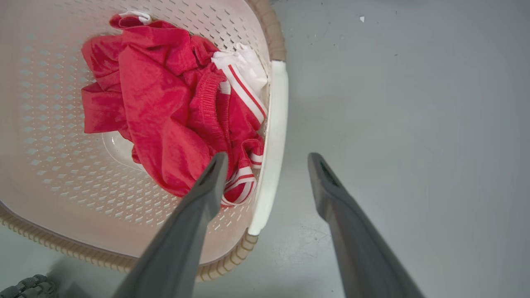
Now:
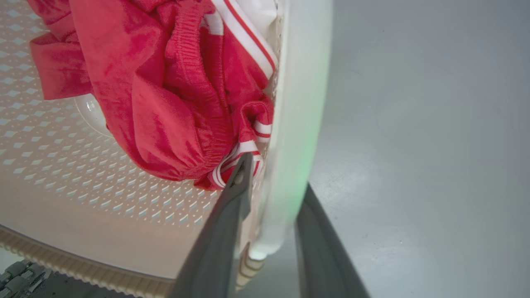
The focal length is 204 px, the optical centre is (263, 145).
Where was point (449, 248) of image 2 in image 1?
[422, 266]
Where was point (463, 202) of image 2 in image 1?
[424, 221]
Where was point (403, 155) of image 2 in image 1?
[369, 181]
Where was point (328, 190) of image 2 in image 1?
[311, 213]
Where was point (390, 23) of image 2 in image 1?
[347, 84]
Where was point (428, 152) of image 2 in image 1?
[388, 179]
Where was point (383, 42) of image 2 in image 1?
[343, 96]
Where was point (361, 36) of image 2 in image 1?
[327, 92]
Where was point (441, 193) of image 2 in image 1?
[405, 214]
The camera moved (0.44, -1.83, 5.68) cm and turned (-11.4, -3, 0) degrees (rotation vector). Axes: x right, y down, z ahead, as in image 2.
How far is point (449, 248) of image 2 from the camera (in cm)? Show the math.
In image 1: (422, 266)
Lens distortion: too large to triangulate
Estimated depth ≈ 29.1 cm
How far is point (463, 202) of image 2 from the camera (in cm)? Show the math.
In image 1: (424, 221)
Lens distortion: too large to triangulate
Estimated depth ≈ 26.1 cm
